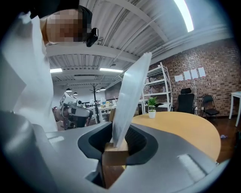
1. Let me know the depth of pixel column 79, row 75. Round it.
3.2 m
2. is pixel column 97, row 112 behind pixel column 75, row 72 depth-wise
no
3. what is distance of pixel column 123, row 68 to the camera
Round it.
3.8 m
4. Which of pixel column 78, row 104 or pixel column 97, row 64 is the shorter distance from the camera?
pixel column 78, row 104
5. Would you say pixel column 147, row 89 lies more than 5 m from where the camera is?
no
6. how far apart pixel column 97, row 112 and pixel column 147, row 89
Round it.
2.5 m
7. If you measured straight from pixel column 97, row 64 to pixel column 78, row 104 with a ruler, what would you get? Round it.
3.3 m
